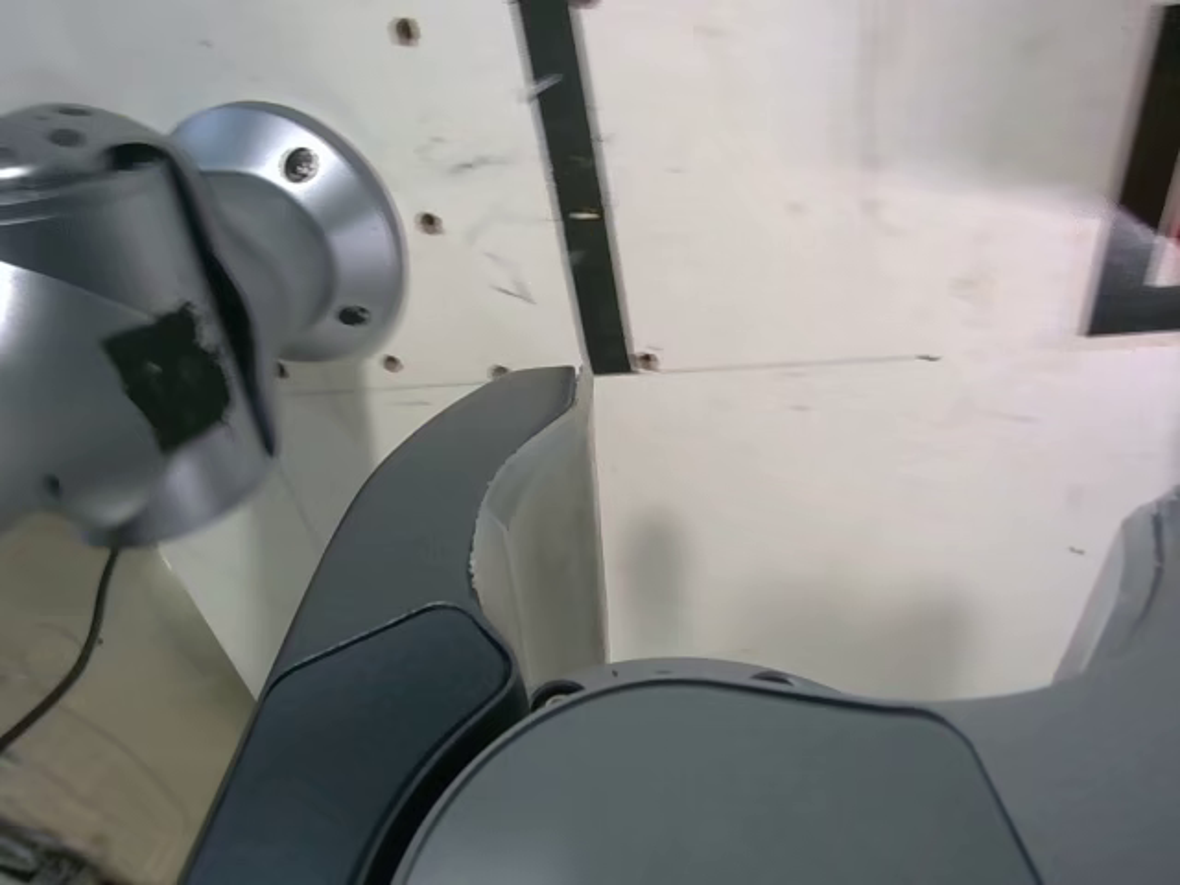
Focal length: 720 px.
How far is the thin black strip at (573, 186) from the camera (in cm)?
26.6
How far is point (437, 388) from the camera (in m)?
0.331
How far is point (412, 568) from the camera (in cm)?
7.9
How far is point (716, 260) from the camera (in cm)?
27.5
